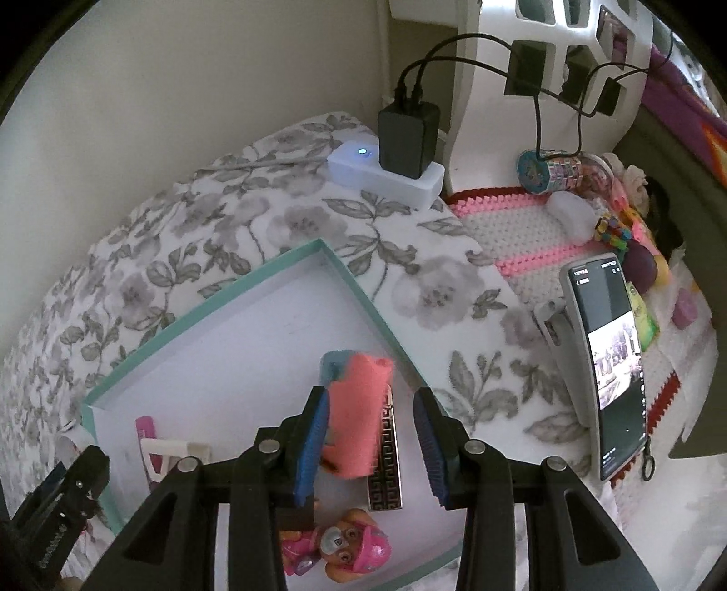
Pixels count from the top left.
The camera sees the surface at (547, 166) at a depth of 222 mm.
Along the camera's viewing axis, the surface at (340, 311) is 204 mm out.
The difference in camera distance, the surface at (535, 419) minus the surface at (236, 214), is -97 mm.
